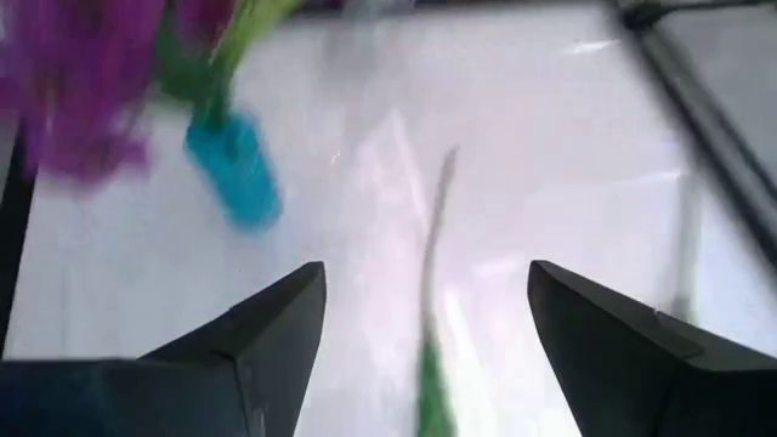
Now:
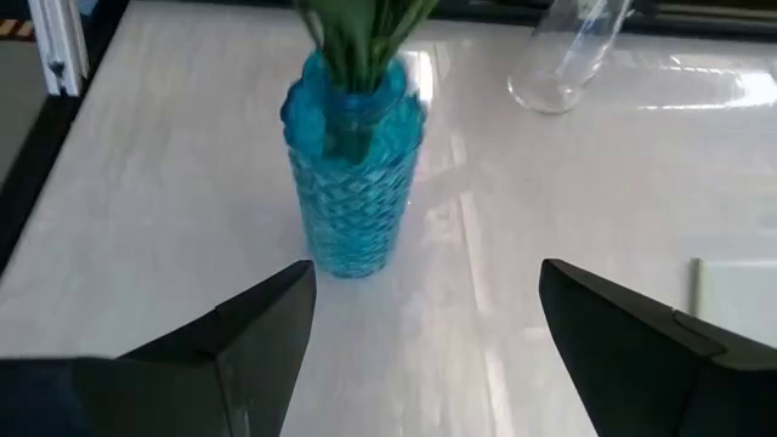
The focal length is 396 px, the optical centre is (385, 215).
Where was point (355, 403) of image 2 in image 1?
[260, 259]
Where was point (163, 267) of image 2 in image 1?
[138, 208]
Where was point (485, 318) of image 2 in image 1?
[333, 207]
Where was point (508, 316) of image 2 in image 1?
[347, 203]
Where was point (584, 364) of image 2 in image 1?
on the gripper
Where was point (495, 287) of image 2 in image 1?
[340, 189]
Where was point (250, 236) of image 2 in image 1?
[188, 182]
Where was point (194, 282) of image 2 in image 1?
[159, 213]
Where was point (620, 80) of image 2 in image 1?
[428, 49]
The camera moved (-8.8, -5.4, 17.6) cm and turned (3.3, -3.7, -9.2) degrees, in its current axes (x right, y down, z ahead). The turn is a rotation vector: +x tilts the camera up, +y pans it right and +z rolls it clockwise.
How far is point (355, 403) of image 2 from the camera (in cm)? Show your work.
Same point in image 1: (260, 259)
Lens distortion: small
Without the rotation = (260, 259) rotated by (-3.3, 3.7, 9.2) degrees = (280, 263)
Parallax in y = 263 − 403 = -140 px
Pixels from centre = 263 − 215 = 48 px
Depth = (focal length × move down − pixels from centre × move ahead) ÷ parallax = (396 × (-5.4) − 48 × 17.6) ÷ (-140) = (-2138.4 − 844.8) ÷ (-140) = -2983.2 ÷ (-140) = 21.3 cm
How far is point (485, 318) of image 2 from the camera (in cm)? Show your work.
Same point in image 1: (333, 207)
Lens distortion: small
Without the rotation = (333, 207) rotated by (-3.3, 3.7, 9.2) degrees = (359, 224)
Parallax in x = 359 − 485 = -126 px
Pixels from centre = 359 − 385 = -26 px
Depth = (focal length × move right − pixels from centre × move ahead) ÷ parallax = (396 × (-8.8) − (-26) × 17.6) ÷ (-126) = (-3484.8 − (-457.6)) ÷ (-126) = -3027.2 ÷ (-126) = 24.0 cm
